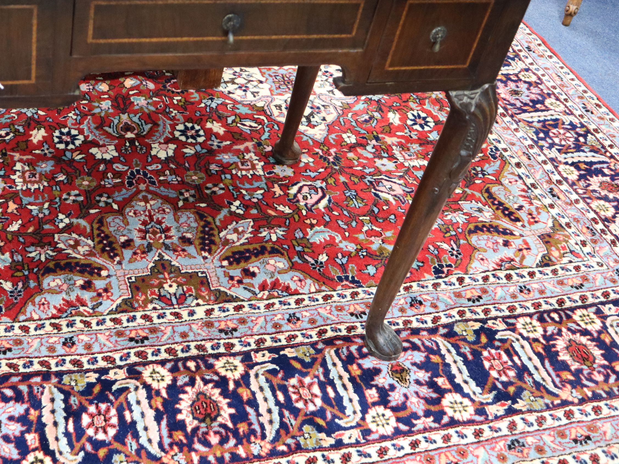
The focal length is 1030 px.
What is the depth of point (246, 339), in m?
1.603
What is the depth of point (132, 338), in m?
1.578
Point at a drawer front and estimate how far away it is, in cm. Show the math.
Position in the image: (211, 22)
Edge pixels: (75, 27), (369, 22)
Apparent span = √((369 − 75)² + (27 − 22)²) = 294 px
Actual span ≈ 34.3 cm
Distance from the camera = focal length × actual span ÷ apparent span = 1030 × 34.3 ÷ 294 = 120.2 cm
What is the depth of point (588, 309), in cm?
173.3
